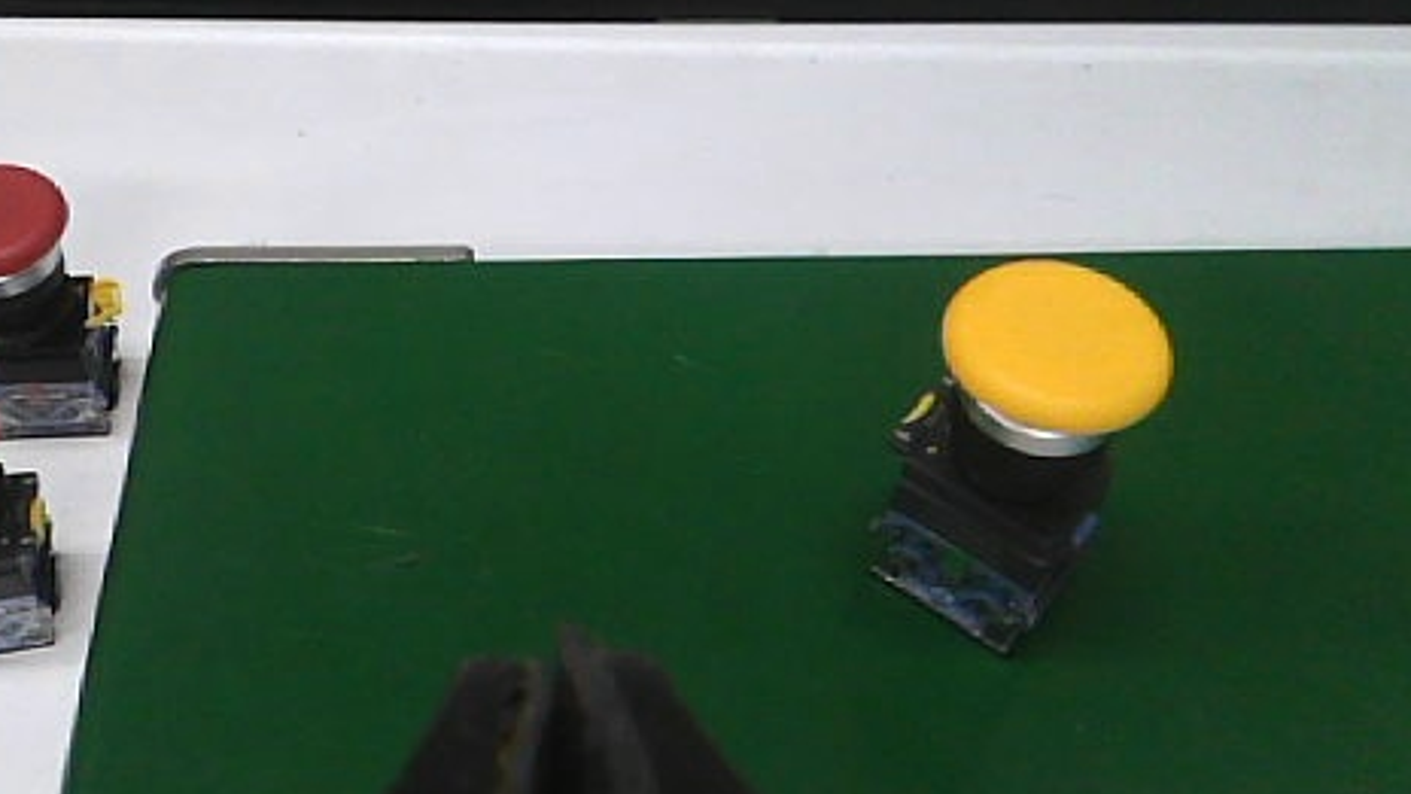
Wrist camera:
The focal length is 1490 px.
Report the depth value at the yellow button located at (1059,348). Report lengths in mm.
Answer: 258
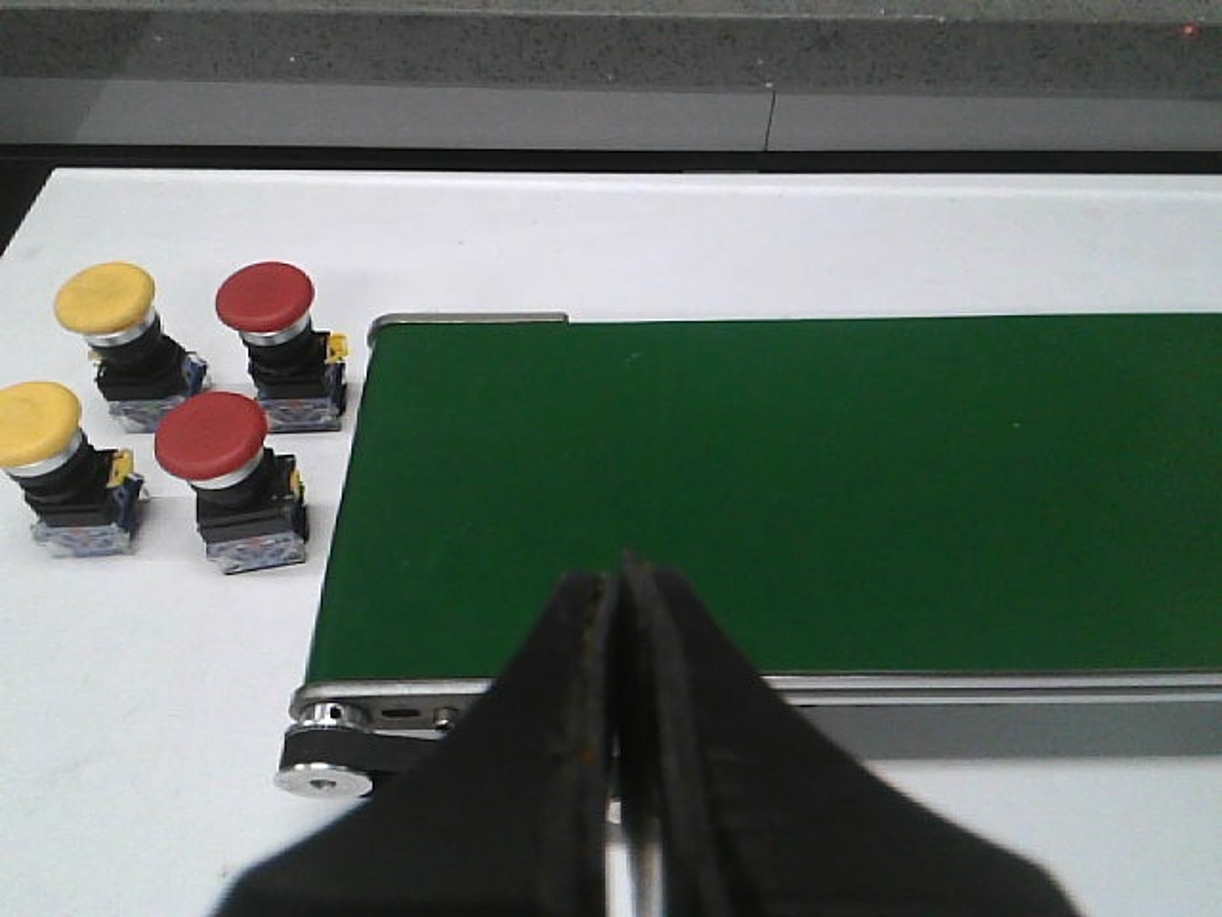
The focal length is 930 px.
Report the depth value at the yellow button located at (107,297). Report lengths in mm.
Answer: 372
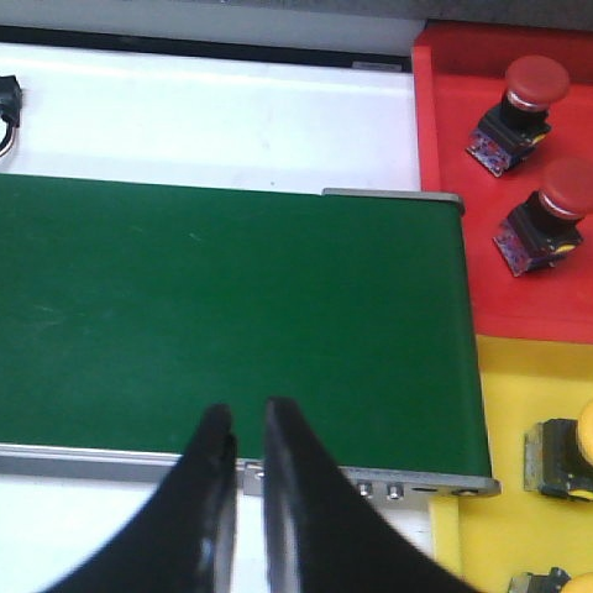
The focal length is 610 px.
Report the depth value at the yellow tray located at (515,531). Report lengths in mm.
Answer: 320
